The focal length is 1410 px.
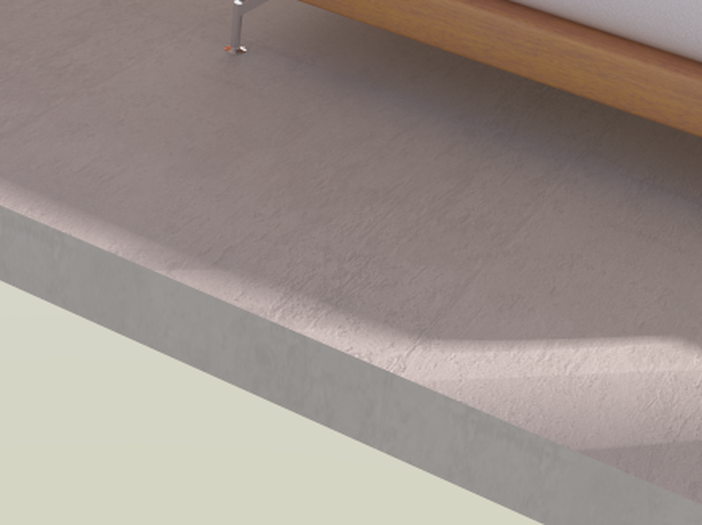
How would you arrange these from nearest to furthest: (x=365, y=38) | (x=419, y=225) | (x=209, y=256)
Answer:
(x=209, y=256) → (x=419, y=225) → (x=365, y=38)

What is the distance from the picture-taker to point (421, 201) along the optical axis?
2.88 metres

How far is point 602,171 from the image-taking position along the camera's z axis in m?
3.08

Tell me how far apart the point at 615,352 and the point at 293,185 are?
2.48 ft

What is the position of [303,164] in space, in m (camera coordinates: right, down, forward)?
(-0.10, -0.20, 2.95)

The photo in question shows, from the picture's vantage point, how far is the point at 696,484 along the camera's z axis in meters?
2.26

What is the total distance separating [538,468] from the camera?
2.35m

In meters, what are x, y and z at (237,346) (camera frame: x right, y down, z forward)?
(-0.20, 0.15, 2.56)

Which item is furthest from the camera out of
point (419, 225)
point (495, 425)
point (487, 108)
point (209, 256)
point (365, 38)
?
point (365, 38)

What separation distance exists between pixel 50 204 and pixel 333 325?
0.62 metres

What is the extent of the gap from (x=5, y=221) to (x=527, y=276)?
3.28 feet

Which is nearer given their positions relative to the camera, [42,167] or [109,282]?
[109,282]

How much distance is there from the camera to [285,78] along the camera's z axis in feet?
10.7

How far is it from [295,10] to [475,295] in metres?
1.25

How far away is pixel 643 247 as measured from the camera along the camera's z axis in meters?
2.83

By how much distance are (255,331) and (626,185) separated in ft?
3.17

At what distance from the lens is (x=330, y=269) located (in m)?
2.64

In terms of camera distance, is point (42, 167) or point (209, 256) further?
point (42, 167)

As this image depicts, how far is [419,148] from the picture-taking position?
10.1 ft

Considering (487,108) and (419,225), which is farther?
(487,108)

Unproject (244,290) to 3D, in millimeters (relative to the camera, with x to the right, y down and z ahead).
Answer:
(-191, 49, 2556)

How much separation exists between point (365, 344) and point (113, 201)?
619 mm

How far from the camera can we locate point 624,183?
3.04m
